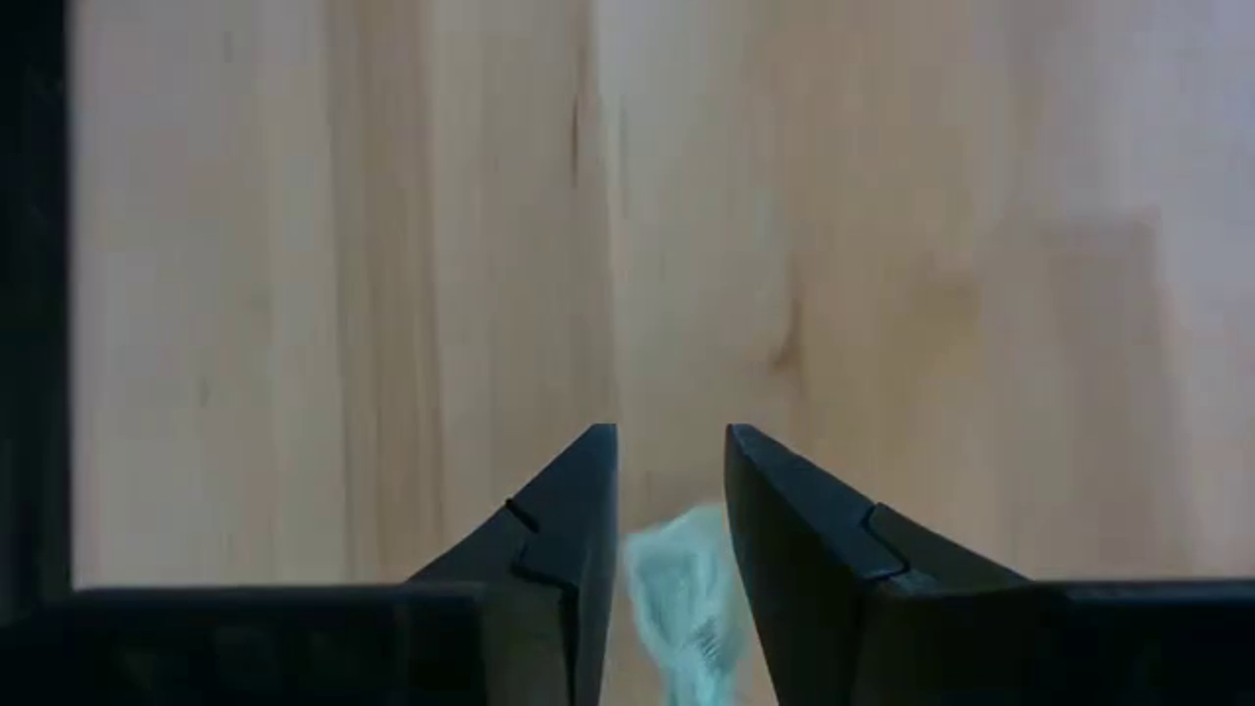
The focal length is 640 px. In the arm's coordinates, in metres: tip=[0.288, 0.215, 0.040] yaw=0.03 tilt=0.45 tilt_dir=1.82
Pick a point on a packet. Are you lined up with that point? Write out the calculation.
Packet: at (679, 587)
Going straight down, the gripper lands at: (689, 440)
Error right in the image ≈ -0.002 m
Error up in the image ≈ -0.033 m
Image right, in the arm's axes = (cos(yaw), sin(yaw)) = (cos(0.03), sin(0.03)) = (1.000, 0.030)
Image up, in the arm's axes = (-sin(yaw), cos(yaw)) = (-0.030, 1.000)
Move = error right × image right + error up × image up = -0.002 × (1.000, 0.030) + (-0.033) × (-0.030, 1.000) = (-0.001, -0.033) m
New position = tip + move = (0.288, 0.215) + (-0.001, -0.033) = (0.287, 0.182) m
Distance to move = √((-0.001)² + (-0.033)²) = 0.033 m
Lined up (within 0.02 m)? 0.033 ≥ 0.02, so no
